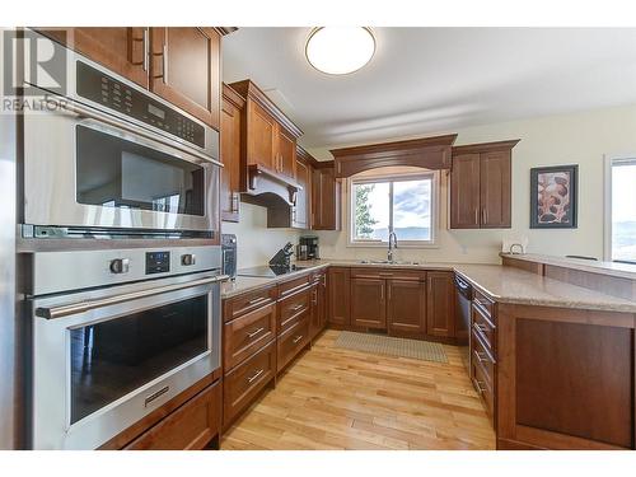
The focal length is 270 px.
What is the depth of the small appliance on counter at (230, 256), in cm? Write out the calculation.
Endpoints: (229, 233), (229, 278)
Physical span ≈ 35.2 cm
Span in the image = 278 − 233 = 45 px
Distance = focal length × physical span / span in the image = 270 × 35.2 / 45 = 211.2 cm
